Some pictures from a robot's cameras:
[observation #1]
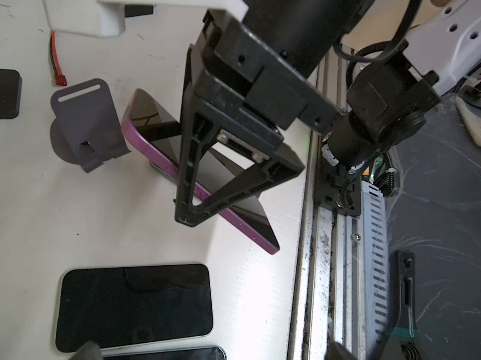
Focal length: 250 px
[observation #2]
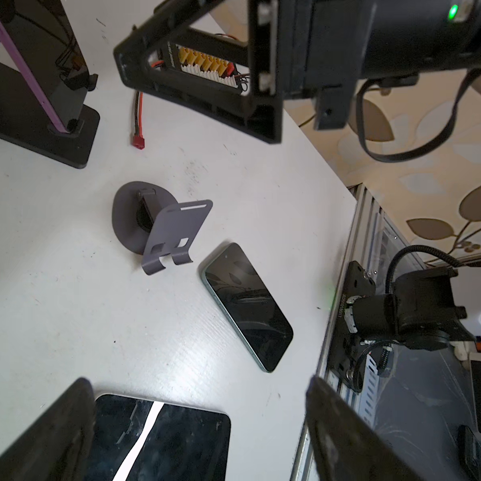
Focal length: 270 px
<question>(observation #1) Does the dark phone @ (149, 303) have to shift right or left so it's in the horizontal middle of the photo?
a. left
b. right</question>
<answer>b</answer>
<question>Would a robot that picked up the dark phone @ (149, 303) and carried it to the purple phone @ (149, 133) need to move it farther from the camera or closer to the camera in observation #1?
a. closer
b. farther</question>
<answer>a</answer>
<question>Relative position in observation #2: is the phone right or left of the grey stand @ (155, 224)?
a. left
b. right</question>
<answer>b</answer>
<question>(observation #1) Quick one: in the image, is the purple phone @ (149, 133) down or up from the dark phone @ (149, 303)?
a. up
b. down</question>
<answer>a</answer>
